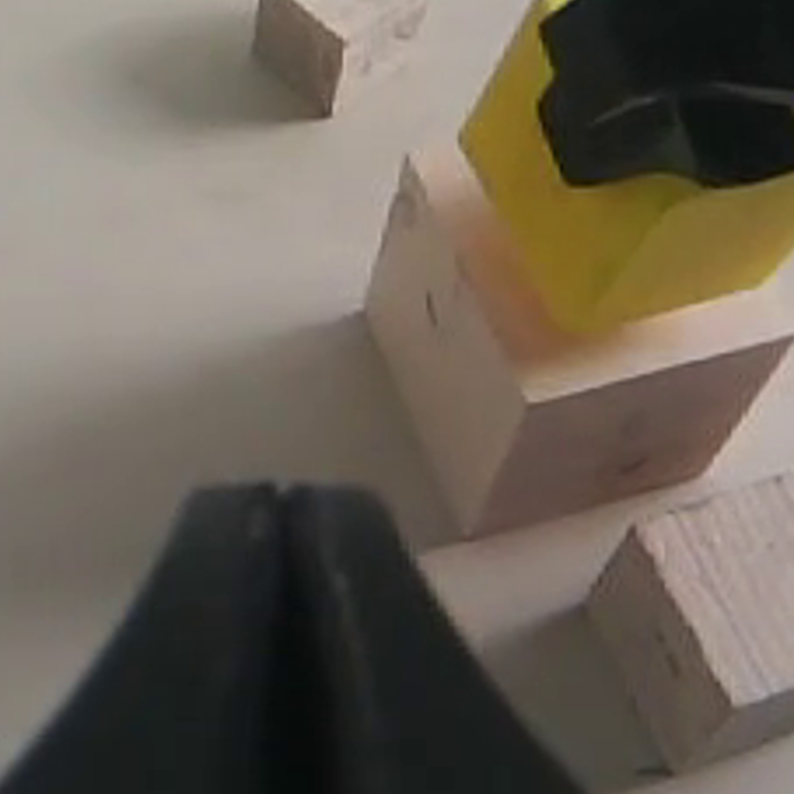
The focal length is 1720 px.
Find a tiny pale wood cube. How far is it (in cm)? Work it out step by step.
Position in the image: (732, 620)
Opposite edges: (680, 509), (790, 728)
Span in the image = √((790 - 680)² + (728 - 509)²) = 245 px
Real span ≈ 6.0 cm
Distance from the camera = focal length × real span / span in the image = 1720 × 6.0 / 245 = 42.1 cm
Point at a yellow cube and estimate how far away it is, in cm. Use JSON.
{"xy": [631, 250], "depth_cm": 38.4}
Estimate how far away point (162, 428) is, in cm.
49.1
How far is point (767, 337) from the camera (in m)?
0.44
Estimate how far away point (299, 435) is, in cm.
49.5
